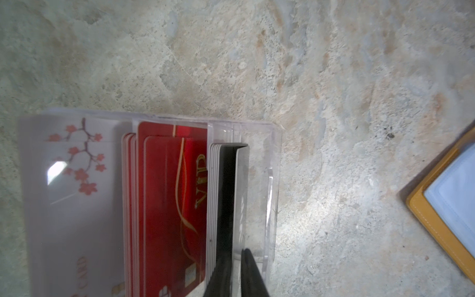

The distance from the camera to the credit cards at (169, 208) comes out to 85 mm.
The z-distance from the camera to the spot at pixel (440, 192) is 141 mm.
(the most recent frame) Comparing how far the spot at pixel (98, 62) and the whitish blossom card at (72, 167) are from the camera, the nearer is the whitish blossom card at (72, 167).
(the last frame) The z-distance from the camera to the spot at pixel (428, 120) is 147 mm.
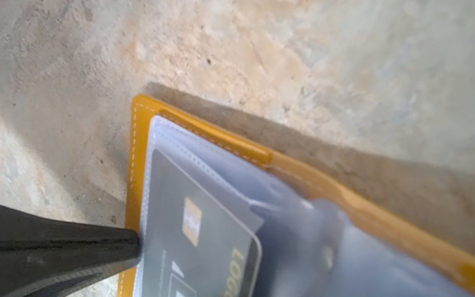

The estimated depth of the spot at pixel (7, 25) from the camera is 178 mm.
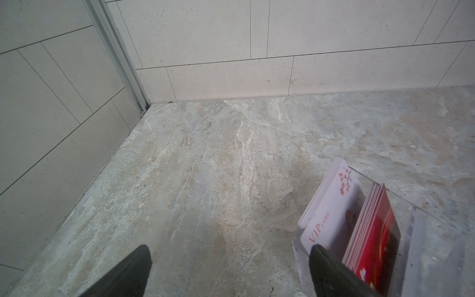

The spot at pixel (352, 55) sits 372 mm from the camera.
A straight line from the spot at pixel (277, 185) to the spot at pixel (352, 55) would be 354 mm long.
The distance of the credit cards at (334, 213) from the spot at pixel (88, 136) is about 436 mm.
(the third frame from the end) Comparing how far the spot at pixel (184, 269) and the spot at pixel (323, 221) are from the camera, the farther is the spot at pixel (323, 221).
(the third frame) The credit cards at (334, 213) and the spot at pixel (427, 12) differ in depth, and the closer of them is the credit cards at (334, 213).
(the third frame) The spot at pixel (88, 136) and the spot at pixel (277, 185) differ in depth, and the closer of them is the spot at pixel (277, 185).
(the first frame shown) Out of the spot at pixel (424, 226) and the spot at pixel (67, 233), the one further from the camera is the spot at pixel (424, 226).
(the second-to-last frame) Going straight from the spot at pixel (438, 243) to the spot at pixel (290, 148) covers 37 mm.
